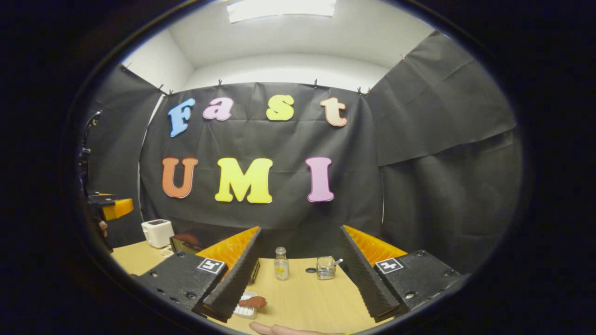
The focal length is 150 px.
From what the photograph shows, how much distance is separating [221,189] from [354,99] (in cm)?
127.2

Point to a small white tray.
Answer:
(242, 311)

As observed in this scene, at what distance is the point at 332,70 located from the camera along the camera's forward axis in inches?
53.51

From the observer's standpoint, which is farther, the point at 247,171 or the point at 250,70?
the point at 250,70

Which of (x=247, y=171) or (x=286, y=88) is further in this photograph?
(x=286, y=88)

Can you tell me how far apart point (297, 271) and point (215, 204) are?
62.8 centimetres

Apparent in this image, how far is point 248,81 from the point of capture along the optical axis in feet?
3.39

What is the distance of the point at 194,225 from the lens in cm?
71.7

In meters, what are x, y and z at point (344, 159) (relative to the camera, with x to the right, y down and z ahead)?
(0.294, -0.080, 0.952)

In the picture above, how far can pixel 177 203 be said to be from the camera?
0.72 m

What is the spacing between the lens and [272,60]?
54.00 inches

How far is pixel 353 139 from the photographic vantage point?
3.242 feet

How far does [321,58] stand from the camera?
146.5 centimetres

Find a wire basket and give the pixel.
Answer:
(326, 268)

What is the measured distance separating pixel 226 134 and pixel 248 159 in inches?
10.44

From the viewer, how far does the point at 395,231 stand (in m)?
0.69

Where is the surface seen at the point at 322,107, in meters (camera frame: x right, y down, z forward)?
(0.174, -0.543, 1.042)

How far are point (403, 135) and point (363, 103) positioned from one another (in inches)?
21.86

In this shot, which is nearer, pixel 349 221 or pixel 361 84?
pixel 349 221
